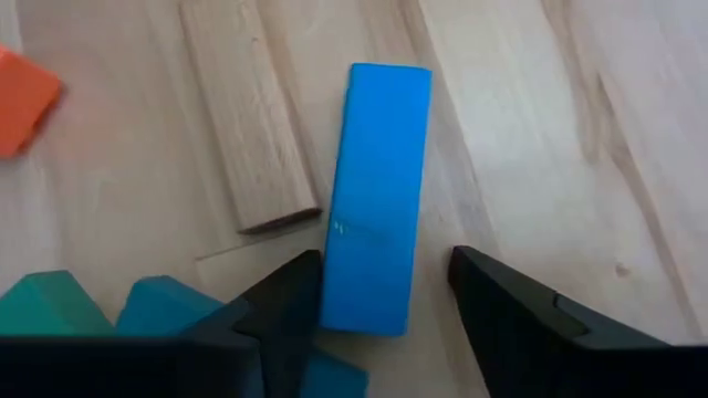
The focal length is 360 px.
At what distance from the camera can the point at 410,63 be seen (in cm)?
10.7

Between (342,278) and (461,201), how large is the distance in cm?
4.1

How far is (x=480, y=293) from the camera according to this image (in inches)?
3.49

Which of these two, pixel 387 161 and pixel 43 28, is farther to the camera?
pixel 43 28

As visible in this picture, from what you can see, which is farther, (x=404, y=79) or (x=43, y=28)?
(x=43, y=28)

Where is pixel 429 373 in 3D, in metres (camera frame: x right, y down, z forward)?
(0.020, 0.047, 0.098)

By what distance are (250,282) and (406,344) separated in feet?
0.15

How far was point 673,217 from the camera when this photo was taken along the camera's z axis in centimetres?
9.9

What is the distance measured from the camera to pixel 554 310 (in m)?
0.07

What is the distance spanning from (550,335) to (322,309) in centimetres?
4.7

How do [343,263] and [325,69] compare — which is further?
[325,69]

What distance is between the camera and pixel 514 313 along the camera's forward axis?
7.4cm

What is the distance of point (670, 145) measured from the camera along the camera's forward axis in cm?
10.1

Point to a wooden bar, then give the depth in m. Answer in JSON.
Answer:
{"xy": [249, 132], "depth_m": 0.108}

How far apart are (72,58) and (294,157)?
3.13 inches

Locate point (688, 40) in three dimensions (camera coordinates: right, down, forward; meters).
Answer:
(0.096, -0.047, 0.104)

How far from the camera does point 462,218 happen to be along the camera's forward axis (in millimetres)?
102

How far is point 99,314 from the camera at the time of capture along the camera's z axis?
0.10m

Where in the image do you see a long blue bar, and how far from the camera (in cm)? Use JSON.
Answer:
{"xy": [376, 221], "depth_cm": 8.6}
